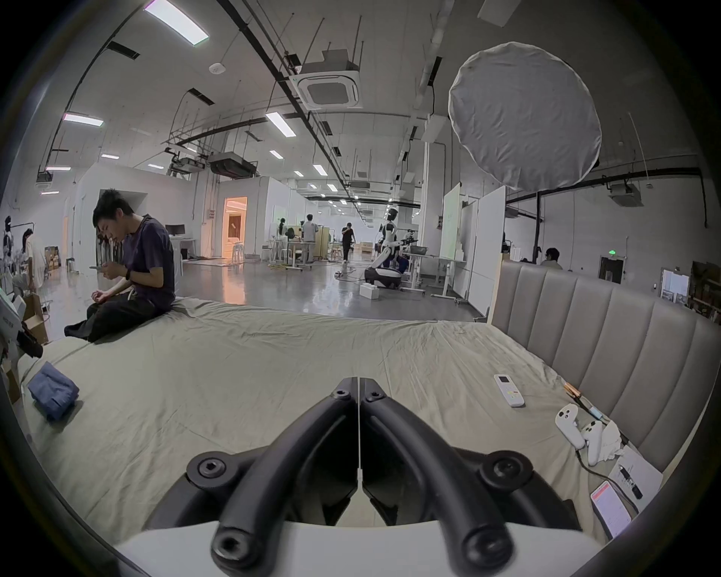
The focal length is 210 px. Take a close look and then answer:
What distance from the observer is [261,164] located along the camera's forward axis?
251.17 inches

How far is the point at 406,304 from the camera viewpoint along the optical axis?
316.4cm

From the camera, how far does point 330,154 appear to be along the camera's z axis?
6536 millimetres

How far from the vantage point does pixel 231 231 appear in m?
6.544

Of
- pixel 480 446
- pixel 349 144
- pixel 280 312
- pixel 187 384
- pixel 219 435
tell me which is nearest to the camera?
pixel 219 435

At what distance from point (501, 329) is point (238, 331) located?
3.855 ft

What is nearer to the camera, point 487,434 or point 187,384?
point 487,434

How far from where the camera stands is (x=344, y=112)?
16.316ft

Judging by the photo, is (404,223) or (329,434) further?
(404,223)

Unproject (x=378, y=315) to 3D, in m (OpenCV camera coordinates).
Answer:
(0.213, 0.324, 2.589)

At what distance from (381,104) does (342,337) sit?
632.2 cm

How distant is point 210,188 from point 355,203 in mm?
5218

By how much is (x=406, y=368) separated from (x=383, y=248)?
3686 mm

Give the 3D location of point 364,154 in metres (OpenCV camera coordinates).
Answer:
(0.136, -4.678, 6.521)

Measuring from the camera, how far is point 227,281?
3.759m

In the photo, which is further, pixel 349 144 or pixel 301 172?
pixel 301 172

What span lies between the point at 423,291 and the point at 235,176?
22.957 ft

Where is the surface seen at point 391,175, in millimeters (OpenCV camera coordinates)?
(1062, -3998, 6790)

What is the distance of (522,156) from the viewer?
0.757m

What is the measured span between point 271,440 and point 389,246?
3910mm

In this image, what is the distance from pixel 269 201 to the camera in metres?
6.380

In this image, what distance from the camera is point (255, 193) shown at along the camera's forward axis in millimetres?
6236

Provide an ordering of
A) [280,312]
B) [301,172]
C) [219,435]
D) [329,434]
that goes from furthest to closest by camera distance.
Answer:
[301,172], [280,312], [219,435], [329,434]
